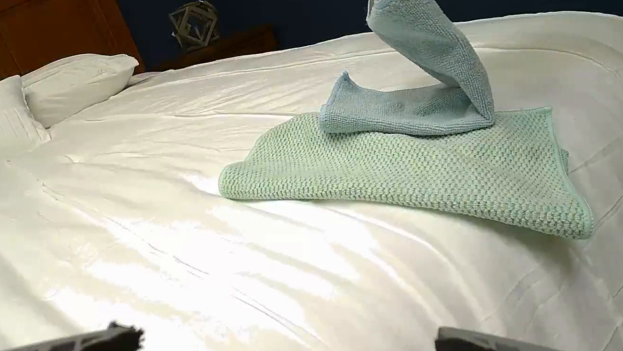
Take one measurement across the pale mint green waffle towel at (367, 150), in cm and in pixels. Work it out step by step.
True size ≈ 27.0 cm
Opposite edges: (259, 138), (566, 173)
Size in the image = √((566 - 259)² + (173 - 138)²) = 309 px
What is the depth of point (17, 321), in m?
0.312
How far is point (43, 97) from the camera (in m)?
1.313
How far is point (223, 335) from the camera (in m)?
0.253
